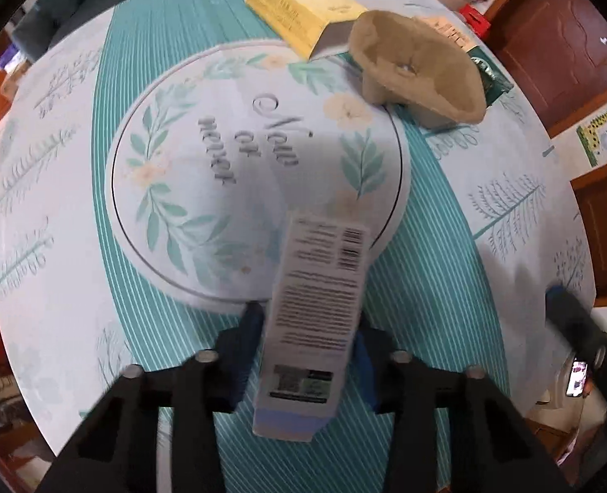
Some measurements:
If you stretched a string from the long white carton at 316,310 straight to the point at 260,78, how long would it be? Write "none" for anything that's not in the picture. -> 6.6 inches
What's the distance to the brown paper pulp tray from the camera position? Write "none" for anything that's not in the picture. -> 6.9 inches
